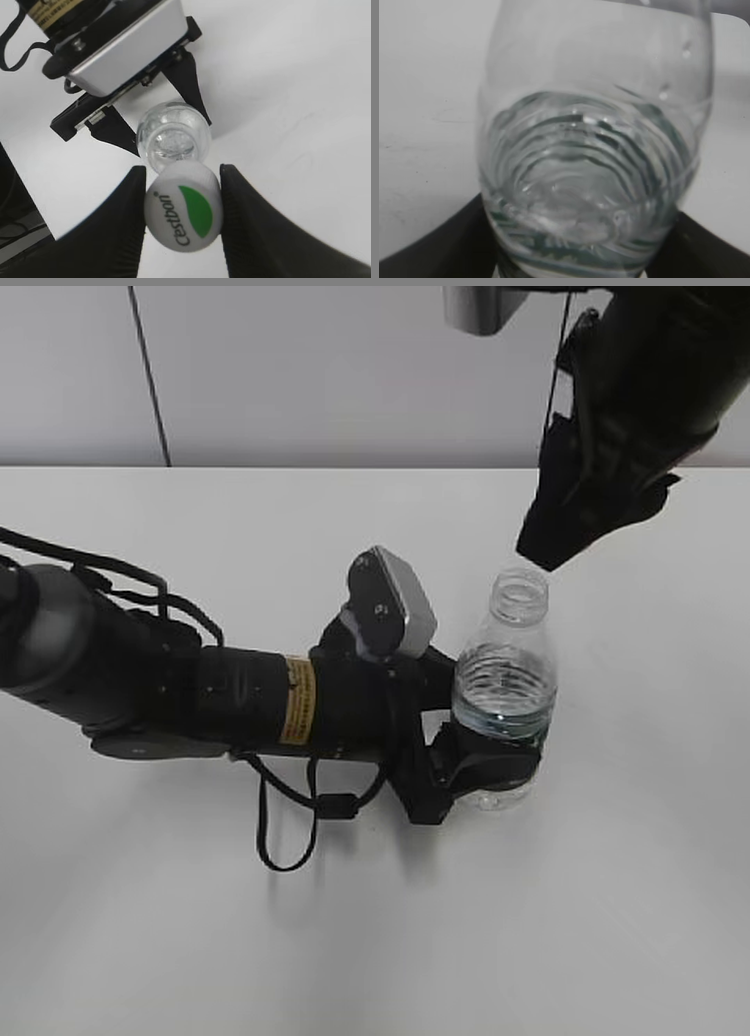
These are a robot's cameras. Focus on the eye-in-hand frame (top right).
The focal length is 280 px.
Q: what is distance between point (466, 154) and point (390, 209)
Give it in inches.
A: Approx. 2.4 in.
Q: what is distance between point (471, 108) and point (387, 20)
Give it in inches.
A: Approx. 10.1 in.
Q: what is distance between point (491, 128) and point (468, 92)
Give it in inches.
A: Approx. 2.6 in.
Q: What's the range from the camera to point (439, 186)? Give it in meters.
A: Approx. 0.195 m.
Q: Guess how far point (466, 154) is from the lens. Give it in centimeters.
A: Approx. 21.9 cm.
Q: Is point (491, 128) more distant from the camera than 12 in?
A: Nope.
